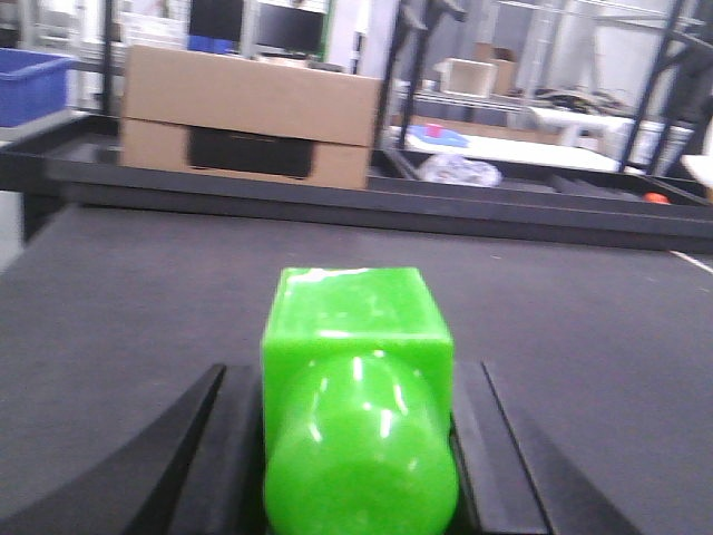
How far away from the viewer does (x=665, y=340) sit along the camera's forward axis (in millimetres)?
812

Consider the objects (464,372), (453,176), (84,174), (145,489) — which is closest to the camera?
(145,489)

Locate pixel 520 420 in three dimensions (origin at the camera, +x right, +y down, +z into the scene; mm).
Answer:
(32, 32, 101)

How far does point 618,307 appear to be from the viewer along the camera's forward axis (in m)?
0.90

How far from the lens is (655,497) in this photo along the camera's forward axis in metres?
0.51

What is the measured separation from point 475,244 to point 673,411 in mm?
489

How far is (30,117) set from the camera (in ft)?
4.88

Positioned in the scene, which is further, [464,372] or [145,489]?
[464,372]

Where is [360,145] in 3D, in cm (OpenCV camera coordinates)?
(3.2, -18.5, 103.9)

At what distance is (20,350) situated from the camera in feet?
1.91

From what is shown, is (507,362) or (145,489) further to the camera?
(507,362)

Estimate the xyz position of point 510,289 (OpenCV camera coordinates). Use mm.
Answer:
(273, 75, 904)

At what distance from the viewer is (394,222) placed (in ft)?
3.55

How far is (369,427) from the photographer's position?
0.281 ft

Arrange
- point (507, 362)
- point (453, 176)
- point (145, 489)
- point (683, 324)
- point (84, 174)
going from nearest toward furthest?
point (145, 489)
point (507, 362)
point (683, 324)
point (84, 174)
point (453, 176)

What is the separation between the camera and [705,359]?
772mm

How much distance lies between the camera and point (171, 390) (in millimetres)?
552

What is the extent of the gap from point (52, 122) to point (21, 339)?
1.21m

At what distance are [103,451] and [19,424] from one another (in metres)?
0.08

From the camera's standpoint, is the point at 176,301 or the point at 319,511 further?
the point at 176,301

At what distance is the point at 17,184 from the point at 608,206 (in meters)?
1.43

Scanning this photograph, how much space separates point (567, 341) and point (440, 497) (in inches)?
29.56

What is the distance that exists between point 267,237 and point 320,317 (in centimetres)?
86.9
